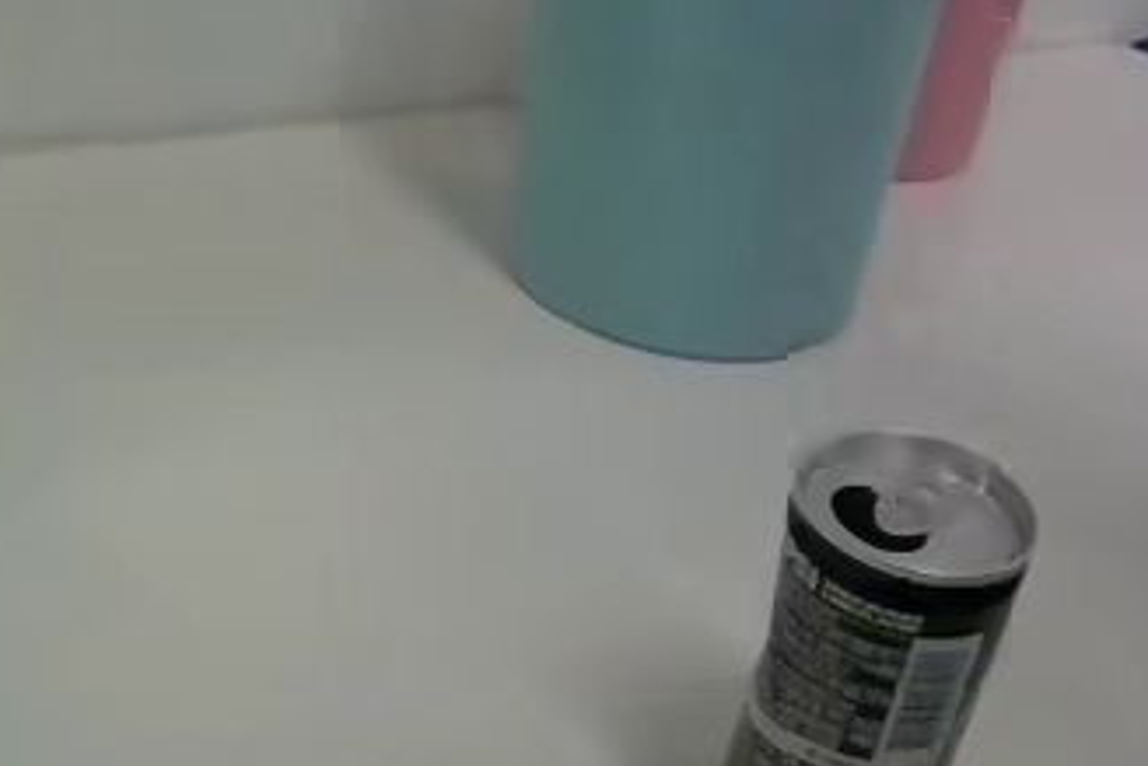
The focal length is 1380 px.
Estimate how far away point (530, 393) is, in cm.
49.3
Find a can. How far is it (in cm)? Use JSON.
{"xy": [890, 596], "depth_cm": 27.0}
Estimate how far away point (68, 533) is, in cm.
38.8
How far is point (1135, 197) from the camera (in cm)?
77.6
